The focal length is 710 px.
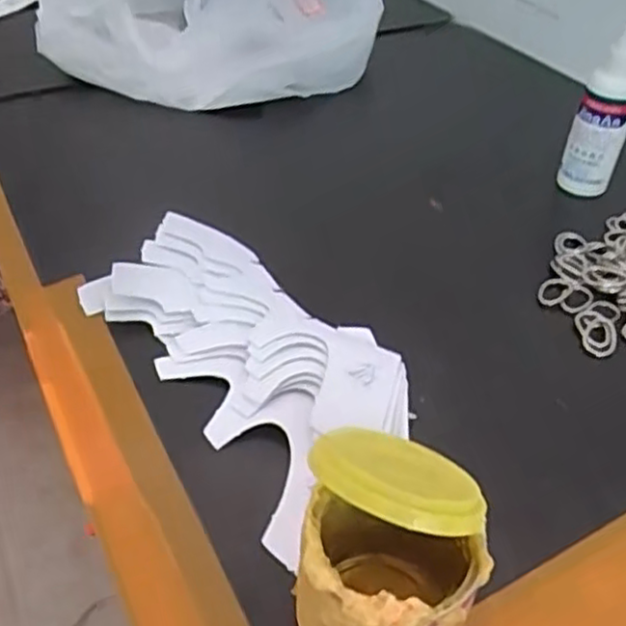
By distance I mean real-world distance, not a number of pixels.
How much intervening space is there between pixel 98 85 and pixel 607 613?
60.7 cm

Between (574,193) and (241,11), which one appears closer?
(574,193)

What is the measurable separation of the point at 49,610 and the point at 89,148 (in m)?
0.686

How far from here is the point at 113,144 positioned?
2.310ft

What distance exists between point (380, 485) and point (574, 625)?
0.136m

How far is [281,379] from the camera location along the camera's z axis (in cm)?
39.0

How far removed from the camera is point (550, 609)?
312 mm

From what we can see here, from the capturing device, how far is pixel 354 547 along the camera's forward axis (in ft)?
1.000

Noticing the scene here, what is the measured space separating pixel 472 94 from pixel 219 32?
325 mm

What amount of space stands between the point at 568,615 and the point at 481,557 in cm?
9.1

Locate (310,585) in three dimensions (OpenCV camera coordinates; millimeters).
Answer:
(-1, 94, 244)

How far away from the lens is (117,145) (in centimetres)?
70.4

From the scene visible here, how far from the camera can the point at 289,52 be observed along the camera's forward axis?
0.659 m

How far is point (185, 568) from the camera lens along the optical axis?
32.8 centimetres

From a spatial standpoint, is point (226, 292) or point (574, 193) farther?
point (574, 193)

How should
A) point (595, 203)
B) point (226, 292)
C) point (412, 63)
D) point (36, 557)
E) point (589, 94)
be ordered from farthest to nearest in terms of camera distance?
point (36, 557), point (412, 63), point (595, 203), point (589, 94), point (226, 292)

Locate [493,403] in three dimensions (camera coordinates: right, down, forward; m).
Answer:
(0.103, 0.052, 0.406)

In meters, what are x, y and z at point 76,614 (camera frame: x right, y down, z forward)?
(-0.341, 0.435, 1.009)

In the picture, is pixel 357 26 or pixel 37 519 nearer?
pixel 357 26

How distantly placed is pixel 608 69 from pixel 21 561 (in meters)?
1.013

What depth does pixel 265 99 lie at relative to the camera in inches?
25.94

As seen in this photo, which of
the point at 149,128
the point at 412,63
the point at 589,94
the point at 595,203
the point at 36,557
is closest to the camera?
the point at 589,94

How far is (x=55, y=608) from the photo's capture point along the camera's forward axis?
3.321 feet
